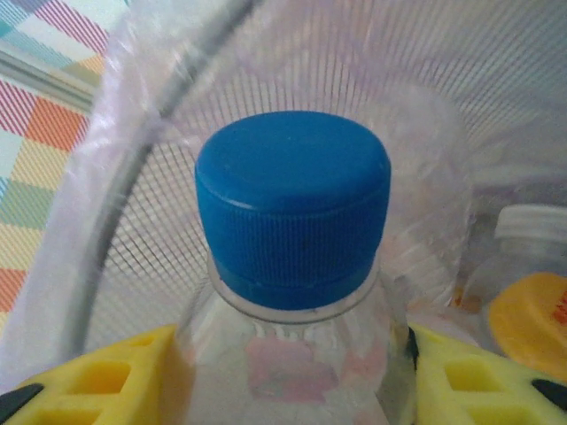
Looking at this image, is the blue cap at x=294, y=181 too wide for a gripper whose fingers open to 0.021m?
Answer: Yes
Relative to the blue-labelled bottle, is the blue cap at x=294, y=181 up or down in the image?
Answer: Up
